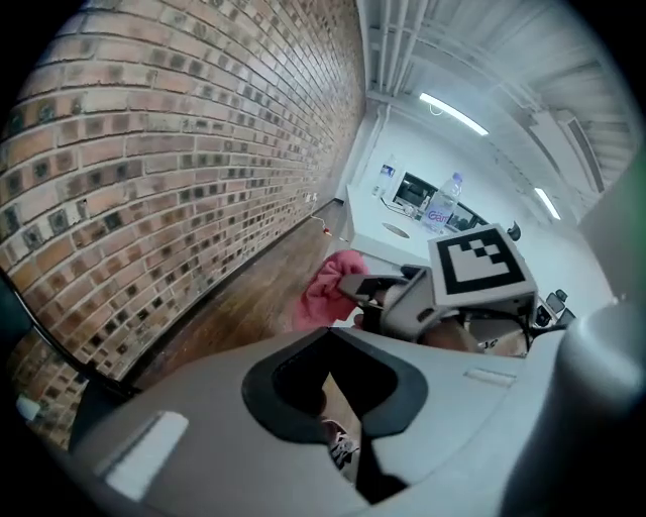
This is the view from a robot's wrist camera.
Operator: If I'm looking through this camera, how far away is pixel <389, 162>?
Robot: Its depth is about 61.8 centimetres.
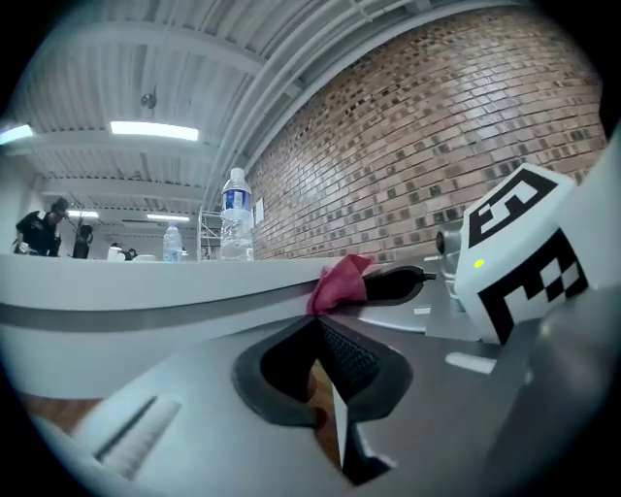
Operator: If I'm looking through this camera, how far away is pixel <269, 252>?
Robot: Its depth is about 156.0 centimetres.
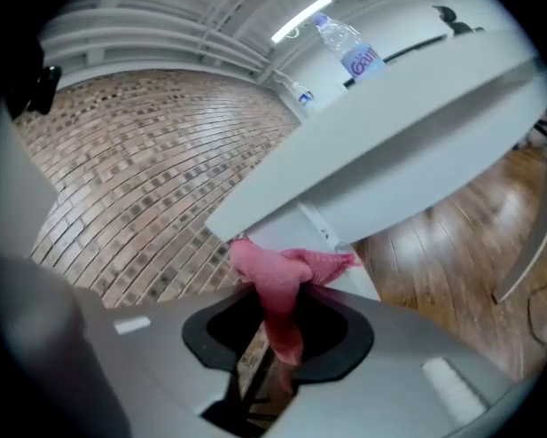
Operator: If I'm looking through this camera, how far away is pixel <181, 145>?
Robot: Its depth is about 69.0 centimetres.
